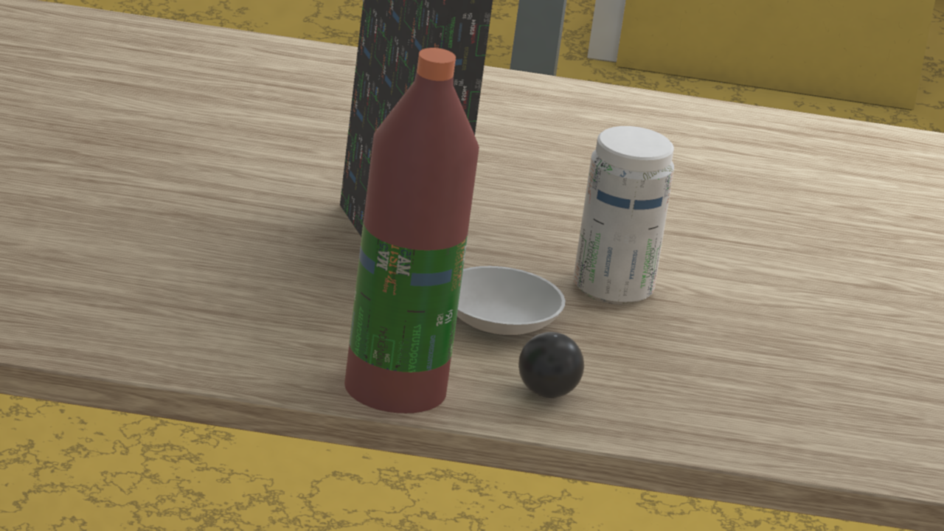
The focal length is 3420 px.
The estimated depth of the bowl at column 507, row 300 from the camera is 10.1 ft.
The estimated depth of the jar at column 624, row 215 from the camera is 10.1 ft.
The estimated depth of pixel column 410, row 306 from the camera is 9.3 ft.
The estimated depth of the ball at column 551, row 364 from the camera is 9.6 ft.
The estimated depth of pixel column 363, row 451 from the camera is 14.3 ft.
The estimated depth of the bottle at column 413, row 245 from the camera is 9.3 ft.
